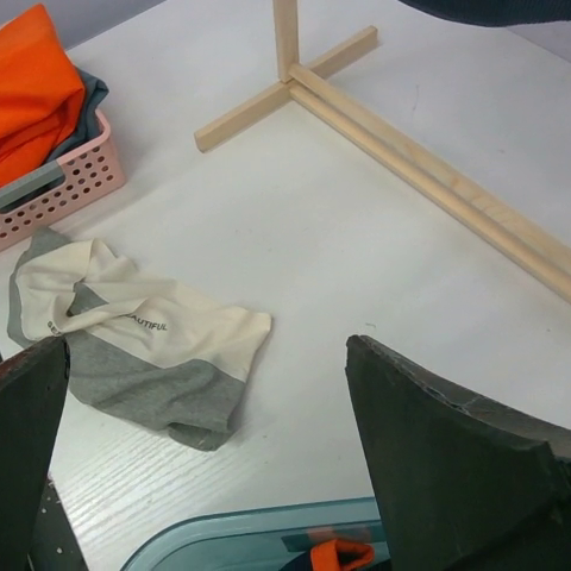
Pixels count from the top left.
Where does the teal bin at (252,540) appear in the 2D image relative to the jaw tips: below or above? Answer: below
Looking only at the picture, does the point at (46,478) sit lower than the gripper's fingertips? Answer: yes
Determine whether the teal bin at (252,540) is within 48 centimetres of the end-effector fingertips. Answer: yes
